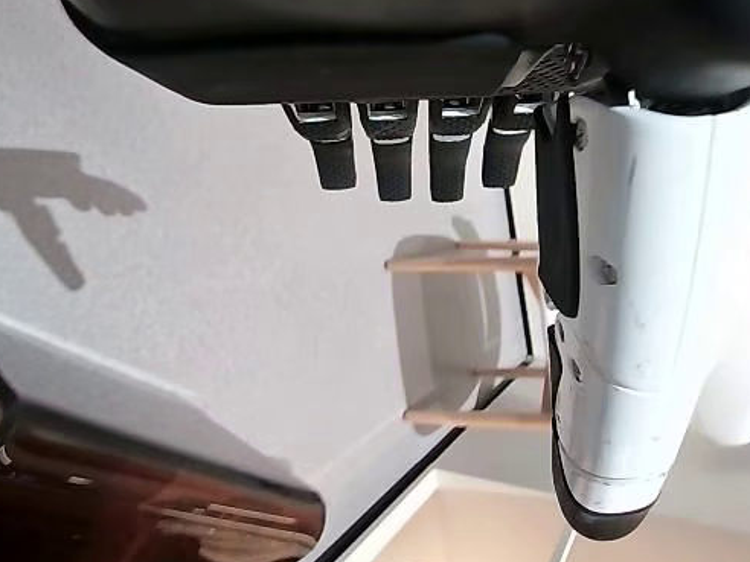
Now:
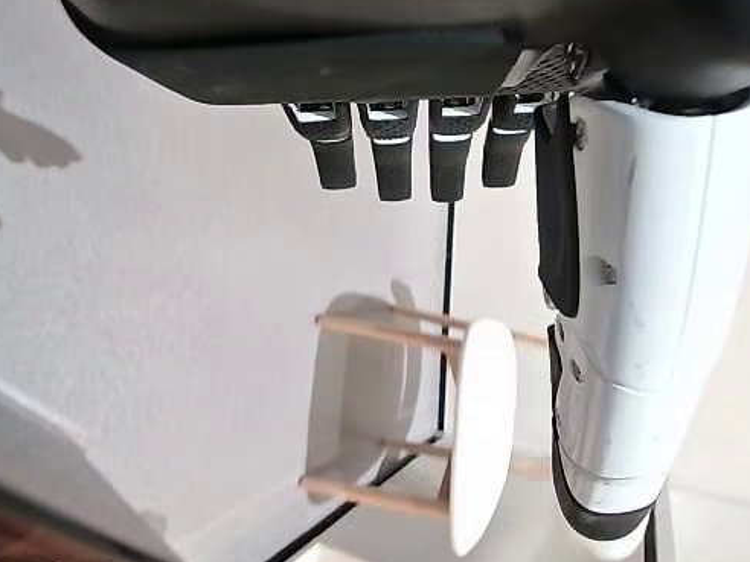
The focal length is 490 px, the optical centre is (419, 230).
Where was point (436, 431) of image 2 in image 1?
[526, 357]
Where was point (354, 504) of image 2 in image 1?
[462, 429]
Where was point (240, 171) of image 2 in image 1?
[279, 128]
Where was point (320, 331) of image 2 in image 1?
[392, 274]
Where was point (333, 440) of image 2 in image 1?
[427, 375]
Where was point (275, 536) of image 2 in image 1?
[392, 468]
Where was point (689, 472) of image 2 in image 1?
out of view
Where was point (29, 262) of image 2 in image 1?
[107, 248]
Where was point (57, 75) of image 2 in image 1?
[83, 63]
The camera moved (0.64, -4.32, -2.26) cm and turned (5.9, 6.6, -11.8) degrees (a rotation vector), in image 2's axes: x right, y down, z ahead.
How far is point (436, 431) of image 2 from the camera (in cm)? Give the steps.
Same point in image 1: (526, 357)
Lens distortion: small
With the camera's turn undone = (526, 357) rotated by (-5.9, -6.6, 11.8) degrees = (437, 424)
Shift in y = 424 − 431 = -7 px, too small to triangulate
Depth by eye ≈ 160.1 cm
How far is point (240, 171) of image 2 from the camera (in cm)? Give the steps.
Same point in image 1: (279, 128)
Lens distortion: small
With the camera's turn undone = (279, 128) rotated by (-5.9, -6.6, 11.8) degrees = (239, 144)
Shift in y = 144 − 171 = -27 px
Pixels from centre = 144 − 230 = -86 px
Depth = (focal length × move down − pixels from centre × move ahead) ÷ shift = (490 × (-4.32) − (-86) × (-2.26)) ÷ (-27) = (-2116.8 − 194.36) ÷ (-27) = -2311.16 ÷ (-27) = 85.6 cm
